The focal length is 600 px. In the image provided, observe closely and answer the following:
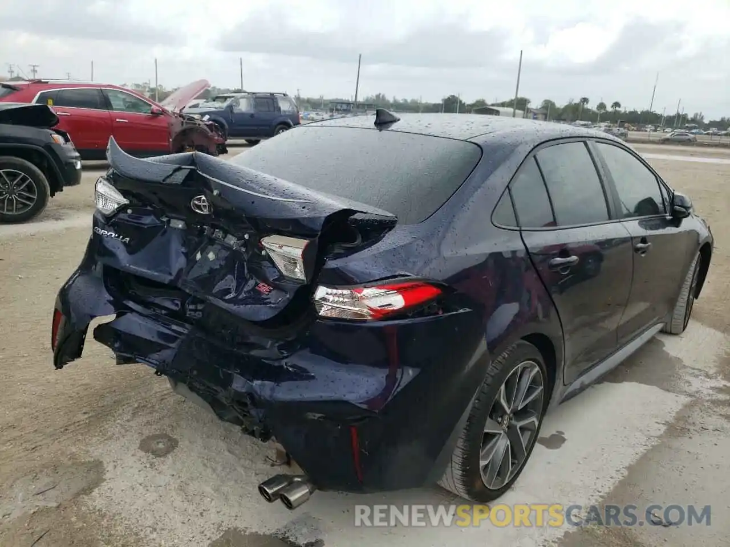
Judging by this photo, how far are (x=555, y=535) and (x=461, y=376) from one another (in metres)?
0.87

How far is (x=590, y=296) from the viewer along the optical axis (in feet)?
9.56

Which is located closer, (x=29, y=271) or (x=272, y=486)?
(x=272, y=486)

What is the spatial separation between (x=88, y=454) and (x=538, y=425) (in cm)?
210

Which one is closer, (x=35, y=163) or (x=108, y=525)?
(x=108, y=525)

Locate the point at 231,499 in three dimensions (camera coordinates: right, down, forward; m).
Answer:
(-0.57, 0.96, 2.53)

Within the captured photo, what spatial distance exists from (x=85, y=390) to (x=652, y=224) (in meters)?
3.46

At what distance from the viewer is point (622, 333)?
3.45m

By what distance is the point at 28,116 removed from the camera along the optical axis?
726cm

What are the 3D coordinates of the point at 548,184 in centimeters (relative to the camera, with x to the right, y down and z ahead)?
(87, -43, 284)

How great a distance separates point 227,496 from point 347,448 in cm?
83

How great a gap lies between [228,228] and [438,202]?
2.70 feet

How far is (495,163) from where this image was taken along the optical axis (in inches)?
101

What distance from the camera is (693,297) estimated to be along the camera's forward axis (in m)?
4.78

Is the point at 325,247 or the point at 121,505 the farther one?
the point at 121,505

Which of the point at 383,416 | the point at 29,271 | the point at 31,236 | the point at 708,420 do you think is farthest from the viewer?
the point at 31,236

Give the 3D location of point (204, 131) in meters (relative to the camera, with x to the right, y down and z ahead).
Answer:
(-3.66, -3.23, 13.60)

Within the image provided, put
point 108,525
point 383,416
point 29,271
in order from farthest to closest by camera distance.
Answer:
point 29,271 → point 108,525 → point 383,416

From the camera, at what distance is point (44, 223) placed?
24.5 ft

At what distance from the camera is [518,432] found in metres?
2.64

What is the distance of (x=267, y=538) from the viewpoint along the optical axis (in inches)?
91.7

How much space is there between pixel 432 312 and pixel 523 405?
85 centimetres

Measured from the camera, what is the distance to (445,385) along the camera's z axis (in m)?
2.12
